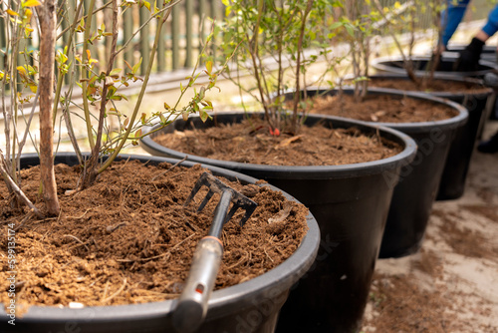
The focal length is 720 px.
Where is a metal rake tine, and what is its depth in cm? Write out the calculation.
Location: (194, 190)
Endpoints: (184, 206), (202, 177)
Span in the image = √((202 - 184)² + (206 - 177)²) = 34 px
Real span ≈ 5.0 cm
Distance = focal length · real span / span in the image = 720 · 5.0 / 34 = 105.9 cm
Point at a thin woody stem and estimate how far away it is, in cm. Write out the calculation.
Location: (140, 93)
Endpoints: (99, 172), (170, 7)
Span in the image = √((170 - 99)² + (172 - 7)²) = 180 px
Real span ≈ 27.7 cm
Distance = focal length · real span / span in the image = 720 · 27.7 / 180 = 110.8 cm
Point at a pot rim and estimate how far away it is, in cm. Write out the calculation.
Location: (298, 169)
Endpoints: (140, 144), (413, 156)
Span in the image = √((413 - 140)² + (156 - 144)²) = 273 px
Real span ≈ 45.5 cm
Distance = focal length · real span / span in the image = 720 · 45.5 / 273 = 120.0 cm
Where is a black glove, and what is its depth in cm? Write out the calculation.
Location: (469, 57)
Endpoints: (459, 71), (480, 40)
Span in the image = √((480 - 459)² + (71 - 40)²) = 37 px
Real span ≈ 13.3 cm
Distance = focal length · real span / span in the image = 720 · 13.3 / 37 = 258.8 cm
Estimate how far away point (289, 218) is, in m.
1.031
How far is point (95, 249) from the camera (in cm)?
94.5
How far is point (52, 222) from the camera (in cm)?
99.1
